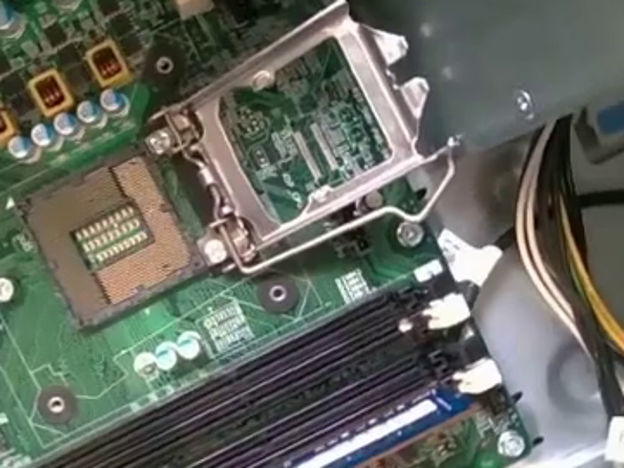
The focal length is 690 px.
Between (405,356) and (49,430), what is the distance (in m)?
0.109

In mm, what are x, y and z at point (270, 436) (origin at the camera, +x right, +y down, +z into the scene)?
(-12, 59, 196)

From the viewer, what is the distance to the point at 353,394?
19.9 cm

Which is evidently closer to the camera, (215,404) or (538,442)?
(215,404)

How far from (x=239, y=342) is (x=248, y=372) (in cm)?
1.0

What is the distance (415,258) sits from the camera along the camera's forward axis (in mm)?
210

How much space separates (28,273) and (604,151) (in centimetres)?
18.1

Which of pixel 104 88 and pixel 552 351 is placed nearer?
pixel 104 88

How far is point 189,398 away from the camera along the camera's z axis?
0.633 feet

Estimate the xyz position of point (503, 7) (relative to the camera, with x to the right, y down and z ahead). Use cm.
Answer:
(3.5, -4.2, 13.7)

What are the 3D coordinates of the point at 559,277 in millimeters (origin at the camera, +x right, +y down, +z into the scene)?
(75, 14, 216)

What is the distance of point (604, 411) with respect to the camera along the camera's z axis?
226mm

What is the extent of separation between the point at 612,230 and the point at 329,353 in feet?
0.328

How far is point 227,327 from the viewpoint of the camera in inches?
7.94

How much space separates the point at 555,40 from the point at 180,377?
0.133 meters

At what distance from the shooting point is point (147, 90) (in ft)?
0.661

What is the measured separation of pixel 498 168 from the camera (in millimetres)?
224

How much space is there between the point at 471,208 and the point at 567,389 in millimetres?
67

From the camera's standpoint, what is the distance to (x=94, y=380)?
7.72 inches

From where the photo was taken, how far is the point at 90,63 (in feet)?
0.631

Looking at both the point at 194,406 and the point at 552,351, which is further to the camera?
the point at 552,351
